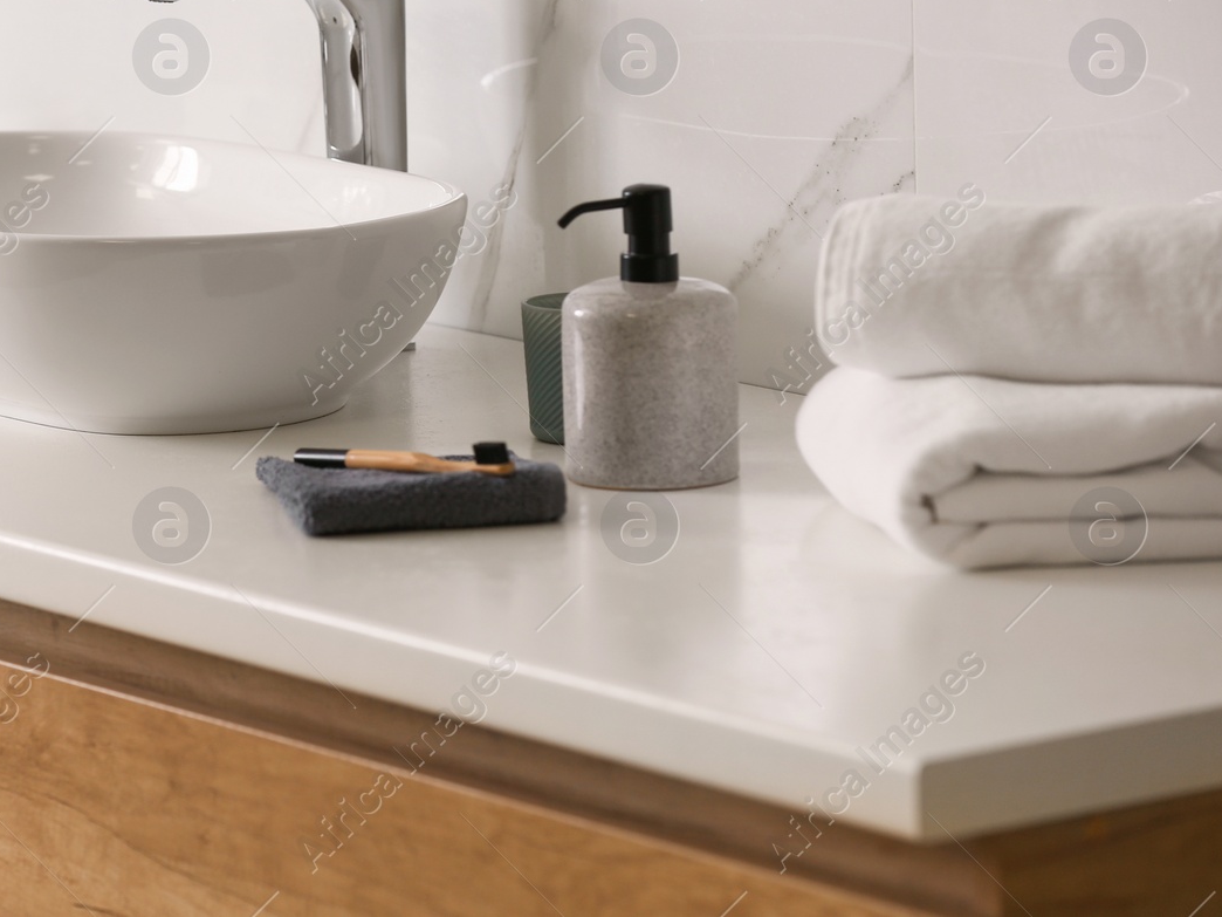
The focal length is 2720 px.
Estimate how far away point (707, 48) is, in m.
1.768
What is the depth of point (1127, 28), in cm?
153.3
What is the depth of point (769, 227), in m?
1.751
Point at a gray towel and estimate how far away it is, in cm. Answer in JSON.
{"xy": [411, 495], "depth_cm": 143.5}
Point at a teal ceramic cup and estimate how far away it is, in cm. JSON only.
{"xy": [543, 364], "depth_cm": 160.2}
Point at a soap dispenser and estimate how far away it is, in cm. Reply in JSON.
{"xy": [649, 361], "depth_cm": 148.8}
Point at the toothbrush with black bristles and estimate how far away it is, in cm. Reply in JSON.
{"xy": [412, 460], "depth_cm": 146.4}
